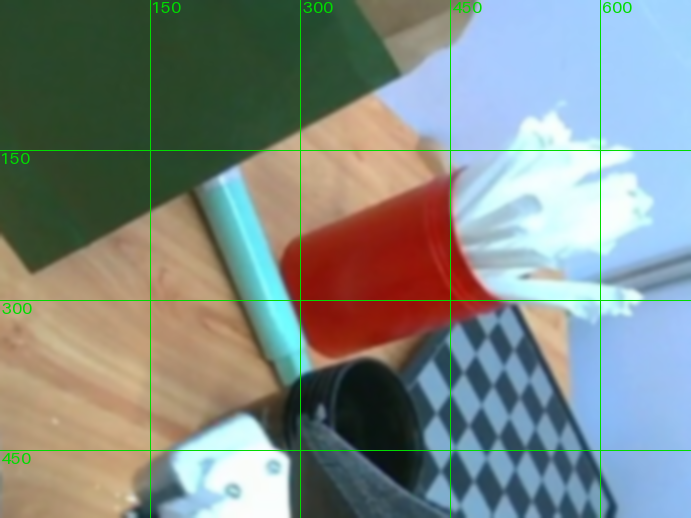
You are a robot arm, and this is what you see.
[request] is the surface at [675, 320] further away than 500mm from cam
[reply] yes
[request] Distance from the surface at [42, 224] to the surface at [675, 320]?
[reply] Best guess: 827mm.
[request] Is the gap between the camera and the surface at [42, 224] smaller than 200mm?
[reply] no
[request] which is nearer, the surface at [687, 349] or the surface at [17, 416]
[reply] The surface at [17, 416] is closest.
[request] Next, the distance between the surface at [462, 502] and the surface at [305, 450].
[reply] Roughly 689mm.
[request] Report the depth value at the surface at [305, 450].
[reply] Its depth is about 133mm.
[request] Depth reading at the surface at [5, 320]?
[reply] Approximately 500mm.
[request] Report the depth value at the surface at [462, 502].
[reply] I'd estimate 791mm.
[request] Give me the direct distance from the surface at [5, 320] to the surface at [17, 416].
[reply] About 58mm apart.
